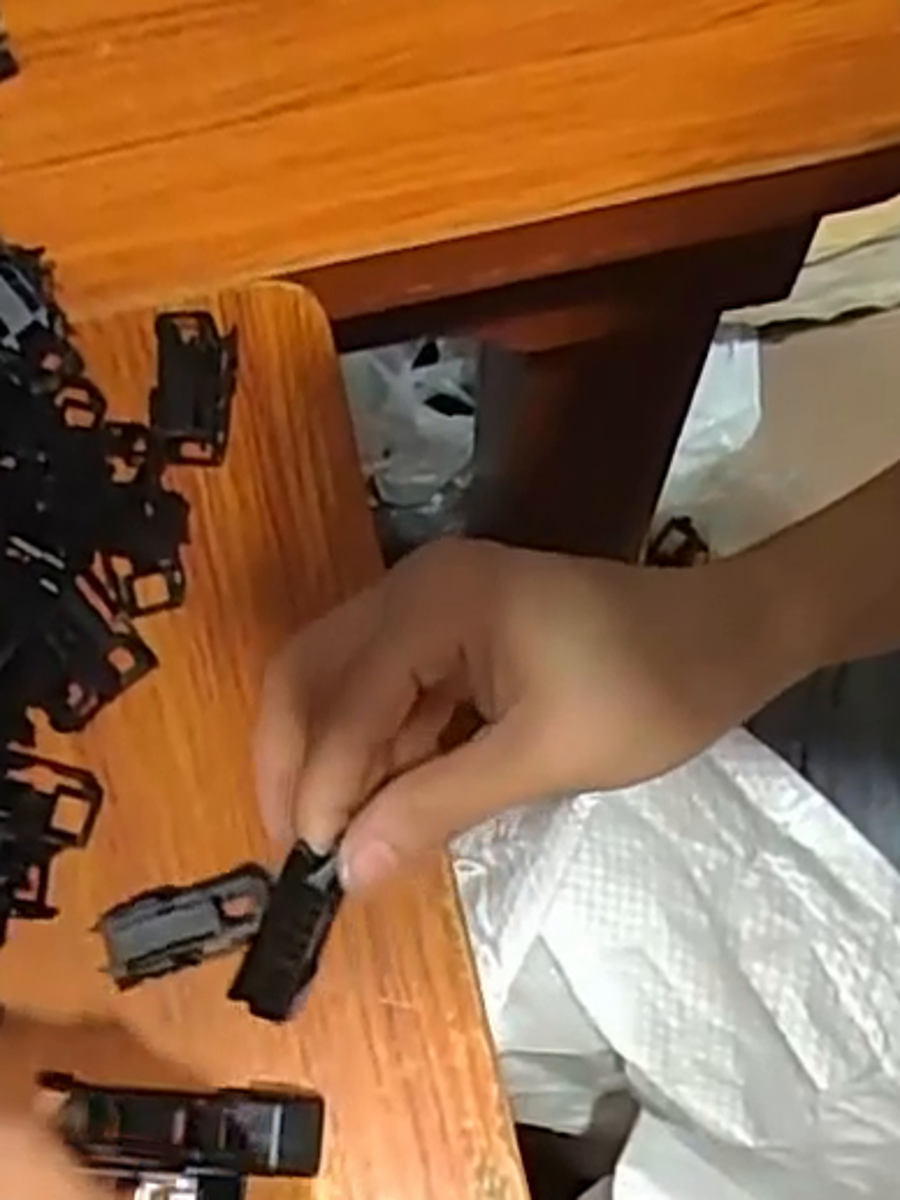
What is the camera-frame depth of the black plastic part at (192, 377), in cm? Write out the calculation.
Opposite edges: (198, 308), (187, 464)
Real size across the view ≈ 4.4 cm
Size in pixels = √((198 - 187)² + (464 - 308)²) = 156 px
Focal length ≈ 1400 px
Distance = focal length · real size / size in pixels = 1400 · 4.4 / 156 = 39.5 cm
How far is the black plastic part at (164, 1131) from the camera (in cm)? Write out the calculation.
Opposite edges: (54, 1120), (323, 1137)
Real size across the view ≈ 6.4 cm
Size in pixels = √((323 - 54)² + (1137 - 1120)²) = 270 px
Distance = focal length · real size / size in pixels = 1400 · 6.4 / 270 = 33.2 cm
